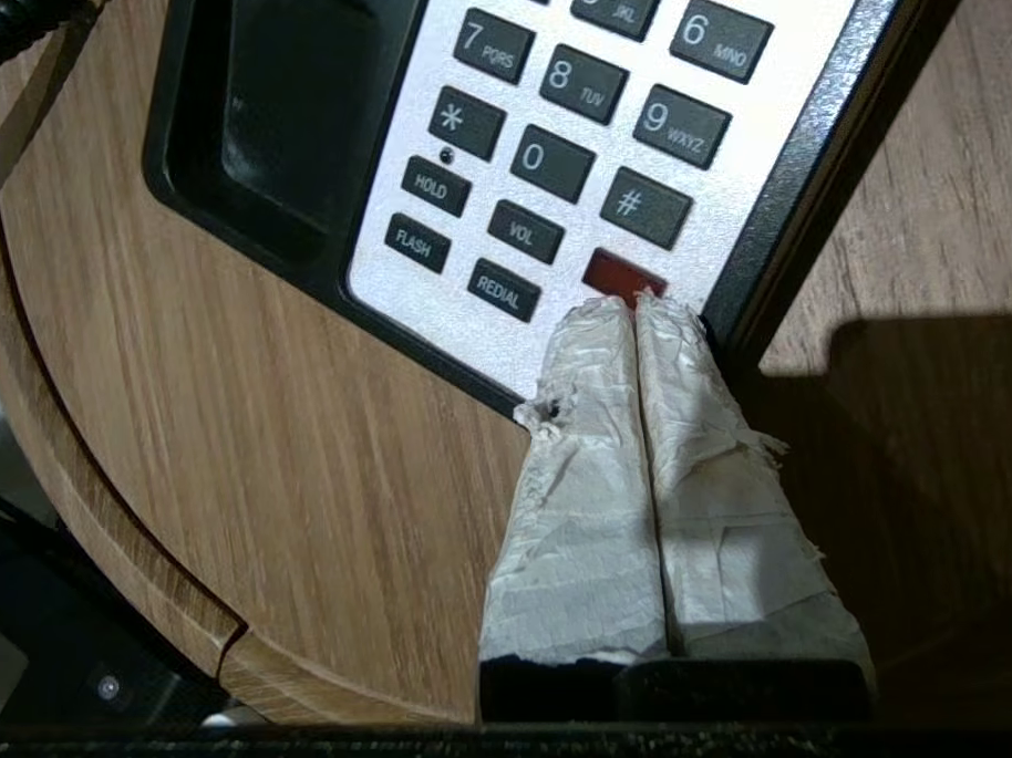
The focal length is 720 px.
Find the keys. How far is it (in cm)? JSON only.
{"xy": [571, 99], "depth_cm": 13.3}
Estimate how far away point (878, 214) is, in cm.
13.8
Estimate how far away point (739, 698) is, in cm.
6.5
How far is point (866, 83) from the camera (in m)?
0.117
